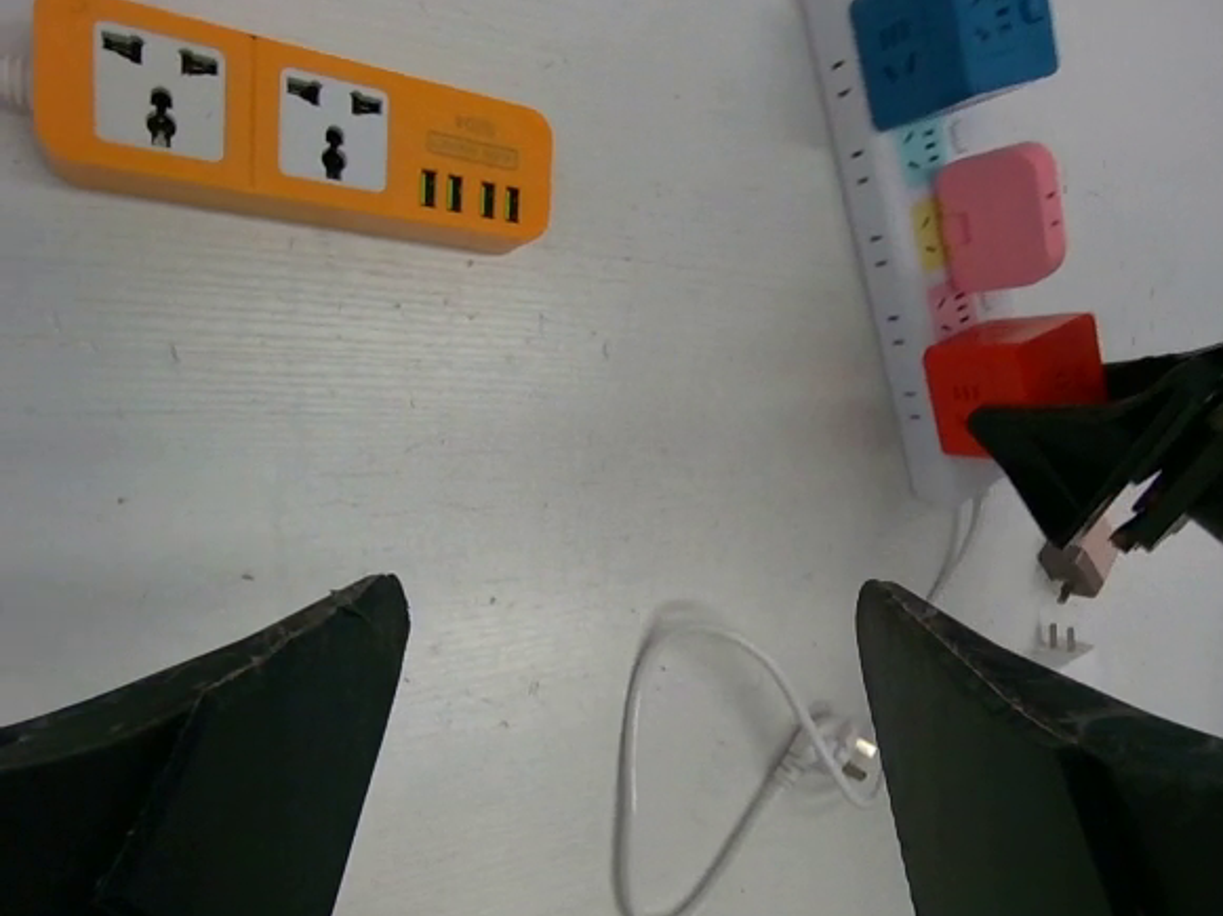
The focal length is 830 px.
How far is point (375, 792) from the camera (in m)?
0.33
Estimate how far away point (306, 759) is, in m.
0.11
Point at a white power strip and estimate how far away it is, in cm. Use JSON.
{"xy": [887, 169], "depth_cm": 41.1}
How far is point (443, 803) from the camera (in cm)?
34.7
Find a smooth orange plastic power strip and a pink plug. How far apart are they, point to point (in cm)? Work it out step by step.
Smooth orange plastic power strip: at (459, 140), depth ≈ 29.3 cm
Pink plug: at (1003, 224), depth ≈ 39.4 cm
Difference across the image ≈ 23.6 cm
Depth difference = 39.4 − 29.3 = 10.1 cm
Straight-line distance = √(difference across the image² + depth difference²) = √(23.6² + 10.1²) = 25.7 cm
